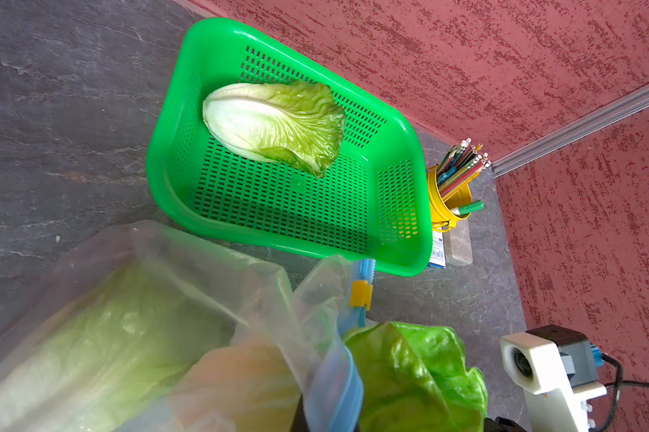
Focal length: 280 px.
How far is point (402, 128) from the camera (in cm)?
47.2
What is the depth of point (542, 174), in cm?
76.3
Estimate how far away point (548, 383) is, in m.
0.181
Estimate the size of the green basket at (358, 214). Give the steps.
Actual size ≈ 37.2 cm
Opposite edges: (162, 109), (427, 195)
Size in pixels = √((427 − 162)² + (195 − 109)²) = 279 px
